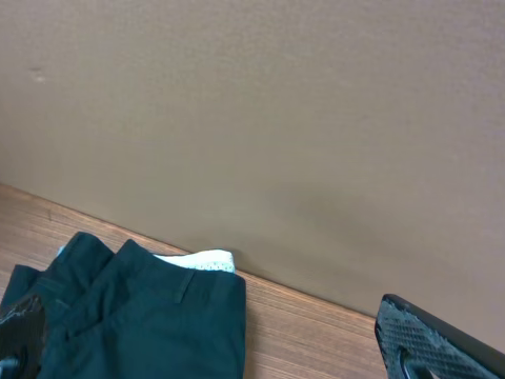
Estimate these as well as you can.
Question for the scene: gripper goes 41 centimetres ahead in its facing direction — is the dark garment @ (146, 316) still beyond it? No
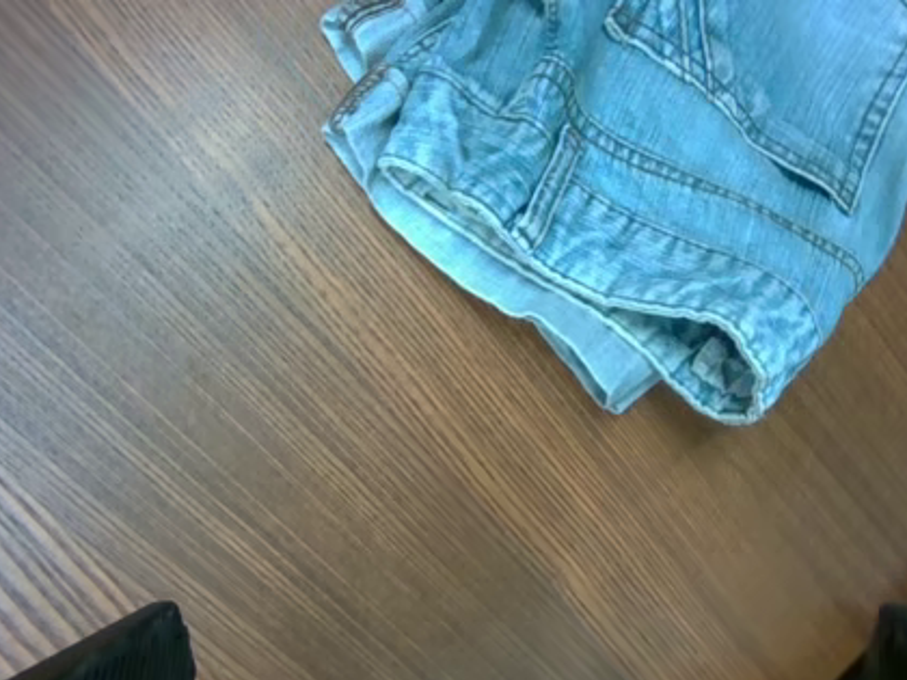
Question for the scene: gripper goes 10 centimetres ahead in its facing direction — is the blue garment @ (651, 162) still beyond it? Yes
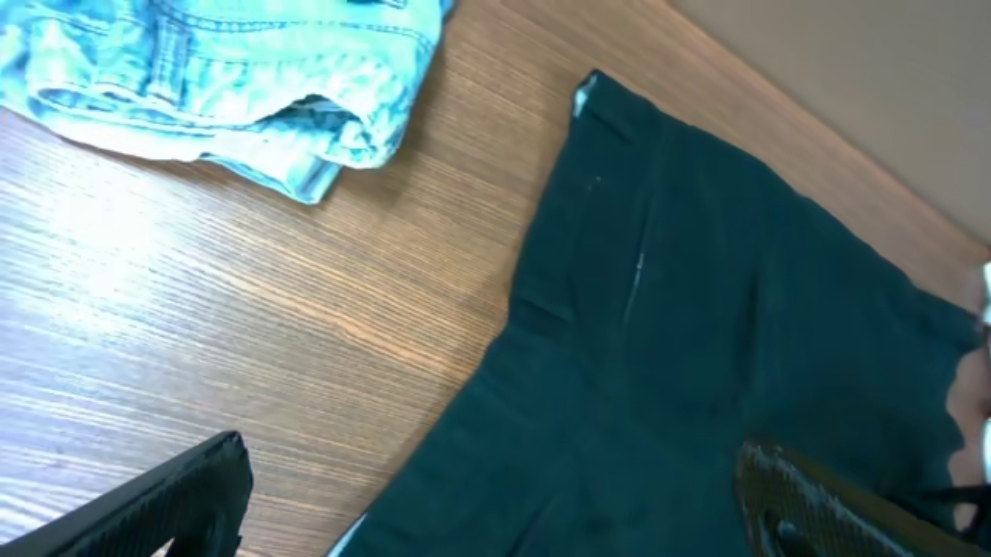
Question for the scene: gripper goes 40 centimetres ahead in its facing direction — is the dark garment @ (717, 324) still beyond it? No
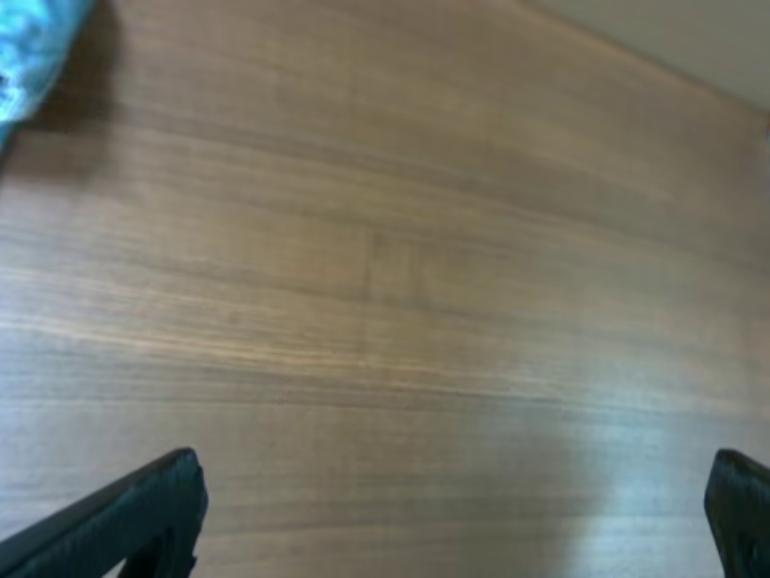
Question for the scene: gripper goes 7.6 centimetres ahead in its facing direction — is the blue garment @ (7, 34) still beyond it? Yes
